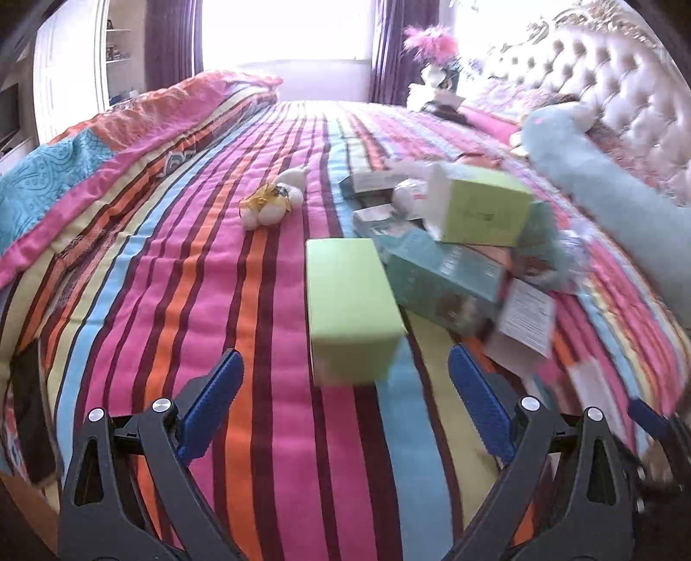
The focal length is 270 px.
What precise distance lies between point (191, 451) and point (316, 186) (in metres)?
0.352

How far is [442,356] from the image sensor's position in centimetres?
17.7

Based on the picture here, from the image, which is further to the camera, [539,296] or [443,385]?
[539,296]

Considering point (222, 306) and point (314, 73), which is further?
point (314, 73)

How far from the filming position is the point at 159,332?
0.170 m

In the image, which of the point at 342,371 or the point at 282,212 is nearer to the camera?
the point at 342,371

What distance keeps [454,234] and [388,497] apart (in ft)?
0.610

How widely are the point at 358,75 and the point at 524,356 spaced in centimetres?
278.8

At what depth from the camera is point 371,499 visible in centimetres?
10.7

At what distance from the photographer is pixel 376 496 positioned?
10.9 centimetres

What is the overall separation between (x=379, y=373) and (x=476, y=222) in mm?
133

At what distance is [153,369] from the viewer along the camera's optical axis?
148mm

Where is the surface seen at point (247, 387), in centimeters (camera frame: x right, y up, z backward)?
(-6.2, -6.9, -15.2)

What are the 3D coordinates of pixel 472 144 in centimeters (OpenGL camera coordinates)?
(40.4, 43.1, -68.5)

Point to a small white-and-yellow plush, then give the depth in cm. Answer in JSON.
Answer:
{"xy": [270, 203], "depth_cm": 25.9}

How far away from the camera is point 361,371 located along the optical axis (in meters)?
0.147

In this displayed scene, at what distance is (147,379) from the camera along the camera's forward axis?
0.463ft

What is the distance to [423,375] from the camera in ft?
0.545
